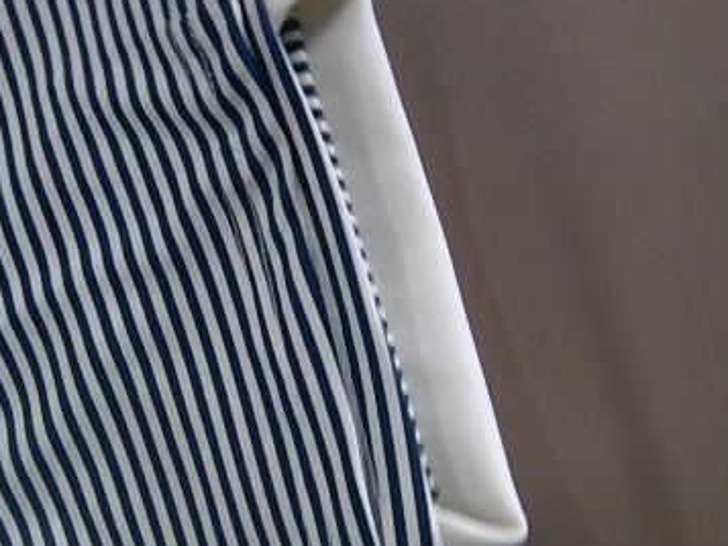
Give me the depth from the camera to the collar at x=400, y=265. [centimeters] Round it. 25
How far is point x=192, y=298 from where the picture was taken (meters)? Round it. 0.25
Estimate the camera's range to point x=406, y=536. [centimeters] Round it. 24
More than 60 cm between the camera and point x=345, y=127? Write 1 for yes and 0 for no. 0
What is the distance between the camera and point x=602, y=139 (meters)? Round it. 0.25
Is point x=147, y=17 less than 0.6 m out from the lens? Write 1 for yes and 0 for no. 1
